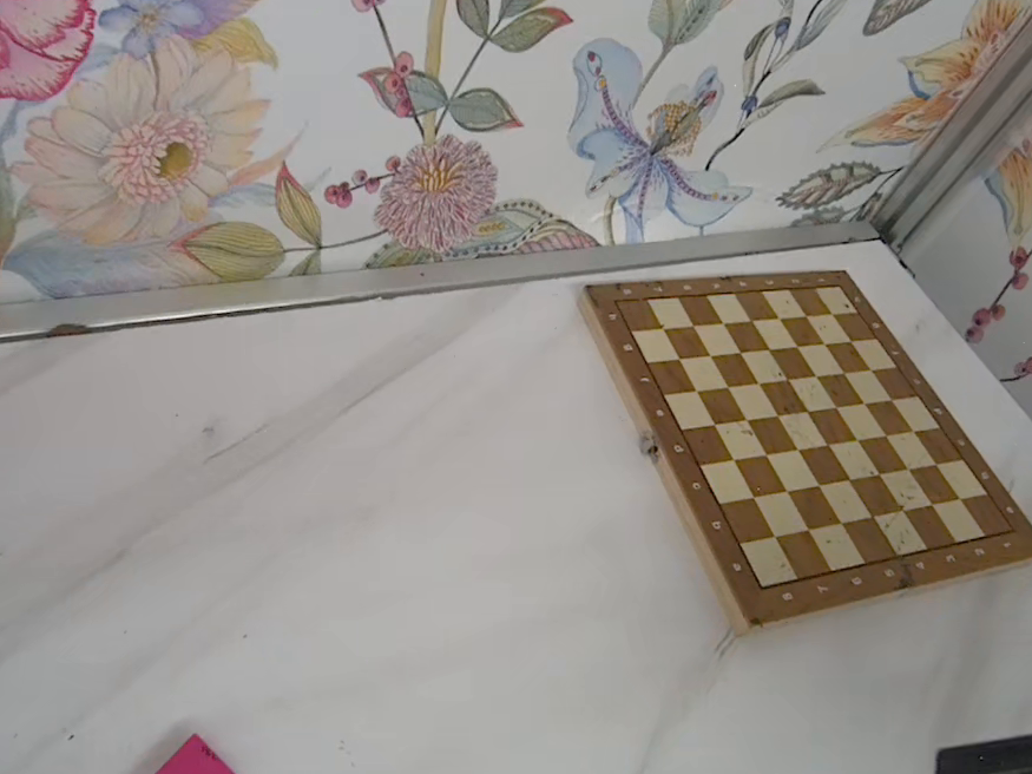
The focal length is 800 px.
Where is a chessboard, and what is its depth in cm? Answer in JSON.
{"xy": [839, 496], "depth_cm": 49.4}
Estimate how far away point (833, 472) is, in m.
0.505
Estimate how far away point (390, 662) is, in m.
0.388
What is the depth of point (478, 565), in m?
0.428
